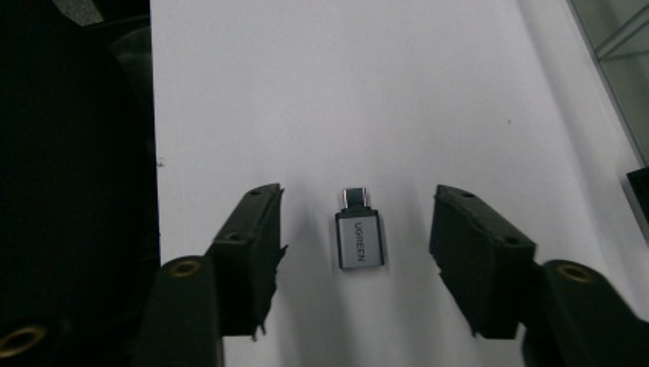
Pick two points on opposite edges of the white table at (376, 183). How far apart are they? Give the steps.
Actual size ≈ 16.5 cm
Edges: (158, 183), (619, 183)
Apparent size = 619 - 158 = 461 px
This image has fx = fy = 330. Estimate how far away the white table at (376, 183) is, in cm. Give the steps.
Distance = focal length × actual size / apparent size = 330 × 16.5 / 461 = 11.8 cm
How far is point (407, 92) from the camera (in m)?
0.13
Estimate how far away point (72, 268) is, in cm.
14.6
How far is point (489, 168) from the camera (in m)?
0.12
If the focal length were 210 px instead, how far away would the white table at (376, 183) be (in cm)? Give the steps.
Distance = focal length × actual size / apparent size = 210 × 16.5 / 461 = 7.5 cm
